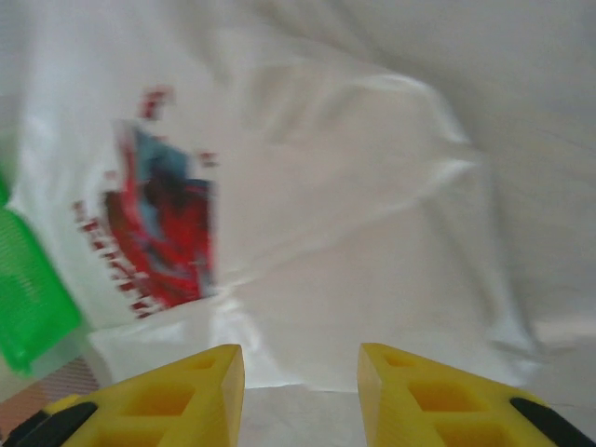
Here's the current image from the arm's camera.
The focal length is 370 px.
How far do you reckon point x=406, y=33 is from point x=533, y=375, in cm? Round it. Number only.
15
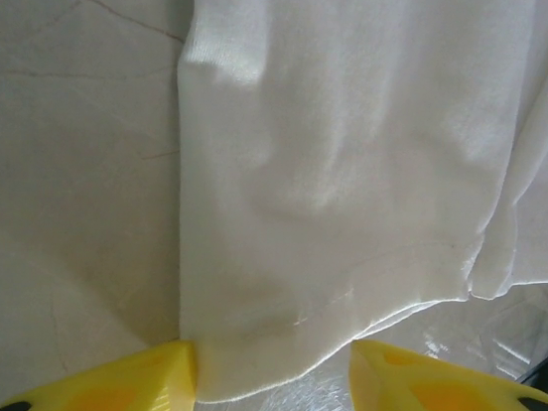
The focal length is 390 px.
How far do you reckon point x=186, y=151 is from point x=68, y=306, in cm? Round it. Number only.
4
